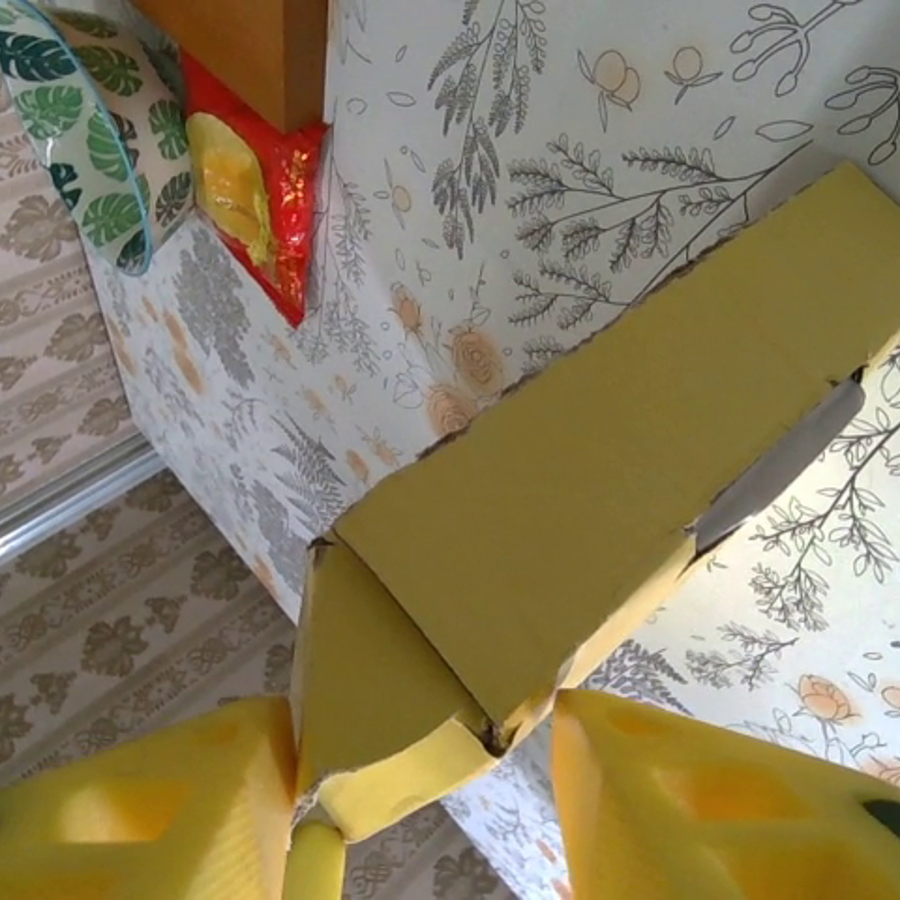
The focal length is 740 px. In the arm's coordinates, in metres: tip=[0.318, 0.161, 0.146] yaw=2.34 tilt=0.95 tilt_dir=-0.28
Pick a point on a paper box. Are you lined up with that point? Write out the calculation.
Paper box: pixel (599, 432)
Spot straight below the gripper: (428, 726)
Offset right in the image ≈ -0.010 m (measured parallel to the ground, though from here the point appears right of the landing spot)
Offset up in the image ≈ 0.017 m
Image right, in the arm's axes = (cos(yaw), sin(yaw)) = (cos(2.34), sin(2.34)) = (-0.696, 0.718)
Image up, in the arm's axes = (-sin(yaw), cos(yaw)) = (-0.718, -0.696)
Move = offset right × image right + offset up × image up = -0.010 × (-0.696, 0.718) + 0.017 × (-0.718, -0.696) = (-0.005, -0.019) m
Target = tip + move = (0.318, 0.161) + (-0.005, -0.019) = (0.313, 0.142) m
Distance to move = √((-0.005)² + (-0.019)²) = 0.01965 m
Lined up (within 0.02 m)? 0.01965 < 0.02, so yes
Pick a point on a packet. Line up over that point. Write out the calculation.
Packet: pixel (252, 188)
Spot straight below the gripper: (428, 726)
Offset right in the image ≈ -0.232 m
Offset up in the image ≈ -0.062 m (measured parallel to the ground, though from here the point appears above the landing spot)
Image right, in the arm's axes = (cos(yaw), sin(yaw)) = (cos(2.34), sin(2.34)) = (-0.696, 0.718)
Image up, in the arm's axes = (-sin(yaw), cos(yaw)) = (-0.718, -0.696)
Move = offset right × image right + offset up × image up = -0.232 × (-0.696, 0.718) + (-0.062) × (-0.718, -0.696) = (0.206, -0.123) m
Target = tip + move = (0.318, 0.161) + (0.206, -0.123) = (0.524, 0.038) m
Distance to move = √(0.206² + (-0.123)²) = 0.240 m
Already lined up (within 0.02 m)? 0.240 ≥ 0.02, so no
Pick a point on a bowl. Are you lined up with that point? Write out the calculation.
Bowl: pixel (74, 113)
Spot straight below the gripper: (428, 726)
Offset right in the image ≈ -0.362 m
Offset up in the image ≈ -0.066 m (measured parallel to the ground, though from here the point appears above the landing spot)
Image right, in the arm's axes = (cos(yaw), sin(yaw)) = (cos(2.34), sin(2.34)) = (-0.696, 0.718)
Image up, in the arm's axes = (-sin(yaw), cos(yaw)) = (-0.718, -0.696)
Move = offset right × image right + offset up × image up = -0.362 × (-0.696, 0.718) + (-0.066) × (-0.718, -0.696) = (0.299, -0.214) m
Target = tip + move = (0.318, 0.161) + (0.299, -0.214) = (0.617, -0.053) m
Distance to move = √(0.299² + (-0.214)²) = 0.368 m
Lined up (within 0.02 m)? 0.368 ≥ 0.02, so no
